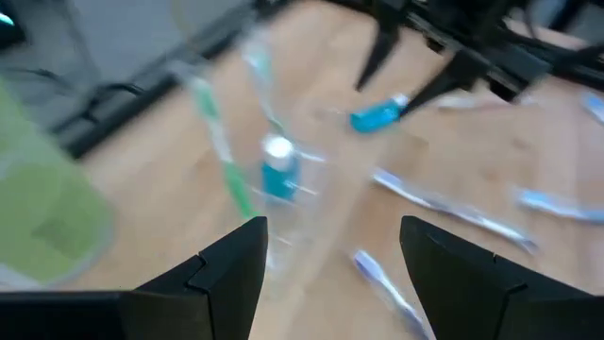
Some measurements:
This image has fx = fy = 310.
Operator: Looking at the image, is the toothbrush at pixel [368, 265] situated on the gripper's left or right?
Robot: Right
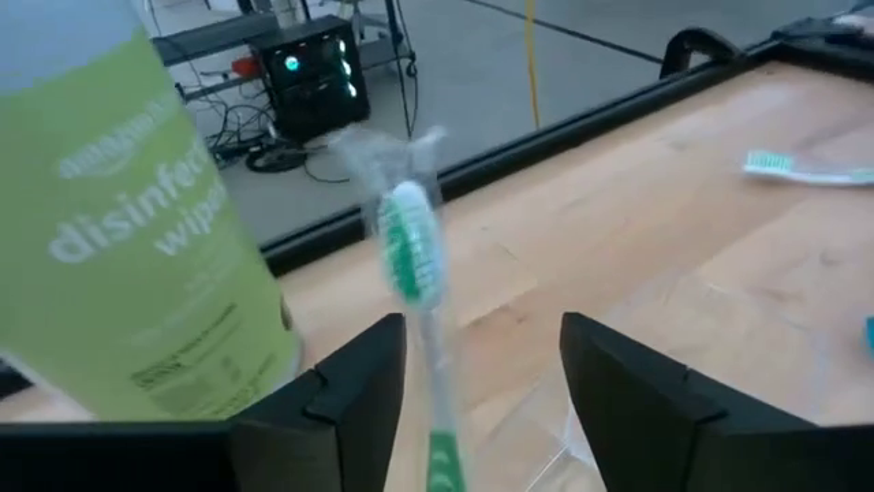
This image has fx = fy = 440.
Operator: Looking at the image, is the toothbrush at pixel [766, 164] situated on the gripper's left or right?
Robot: Right
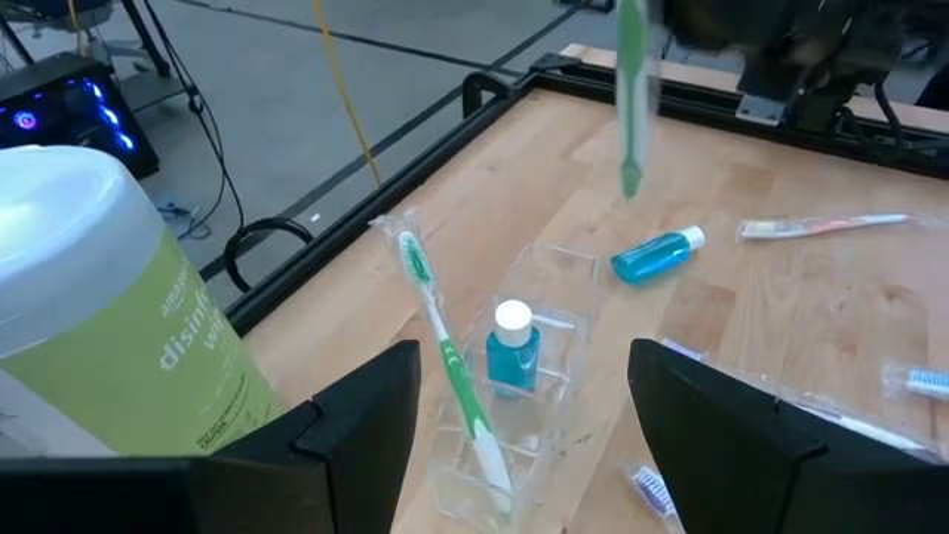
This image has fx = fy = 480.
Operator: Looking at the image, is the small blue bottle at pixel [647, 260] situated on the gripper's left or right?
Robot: Right
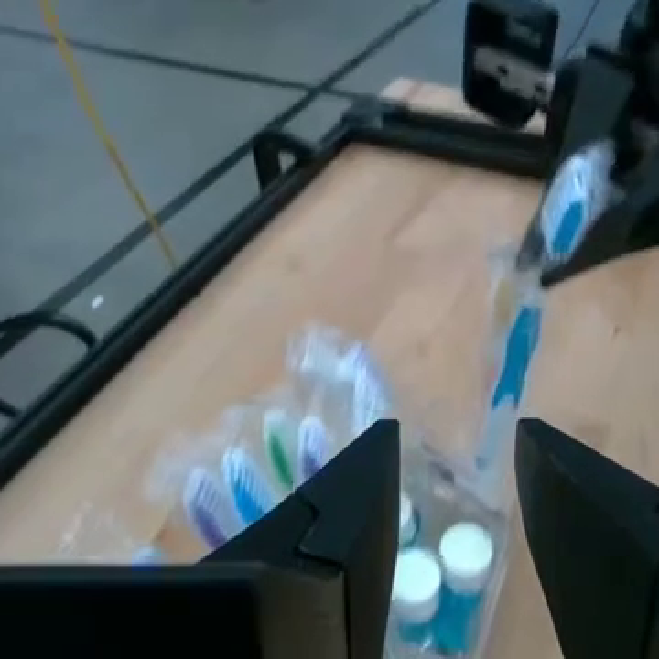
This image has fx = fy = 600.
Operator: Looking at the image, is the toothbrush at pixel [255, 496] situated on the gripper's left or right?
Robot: Left
